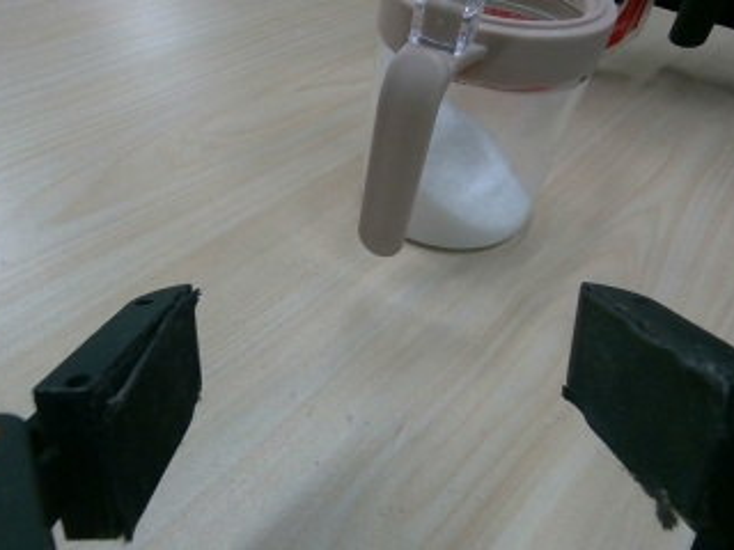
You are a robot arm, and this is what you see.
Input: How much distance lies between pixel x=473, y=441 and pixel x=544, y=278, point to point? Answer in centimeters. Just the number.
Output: 8.4
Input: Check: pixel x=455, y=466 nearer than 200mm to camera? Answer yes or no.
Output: yes
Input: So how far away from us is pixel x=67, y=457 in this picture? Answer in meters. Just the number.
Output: 0.064
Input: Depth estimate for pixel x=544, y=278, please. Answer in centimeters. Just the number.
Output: 21.2
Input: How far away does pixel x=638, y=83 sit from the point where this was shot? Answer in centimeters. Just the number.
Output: 35.0
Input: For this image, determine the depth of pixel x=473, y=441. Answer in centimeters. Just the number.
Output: 15.9
